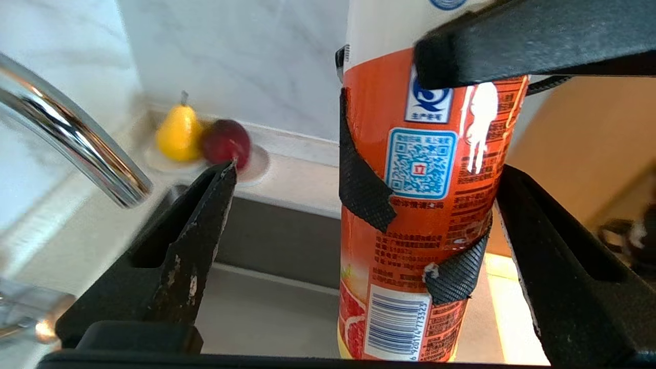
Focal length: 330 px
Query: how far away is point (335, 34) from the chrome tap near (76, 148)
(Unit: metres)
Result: 0.343
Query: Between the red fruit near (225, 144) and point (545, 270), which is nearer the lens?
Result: point (545, 270)
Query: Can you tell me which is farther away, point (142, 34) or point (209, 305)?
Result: point (209, 305)
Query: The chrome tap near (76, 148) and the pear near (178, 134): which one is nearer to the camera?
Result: chrome tap
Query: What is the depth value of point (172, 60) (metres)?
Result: 0.483
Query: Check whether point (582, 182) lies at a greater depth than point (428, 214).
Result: yes
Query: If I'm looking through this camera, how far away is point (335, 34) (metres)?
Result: 0.430
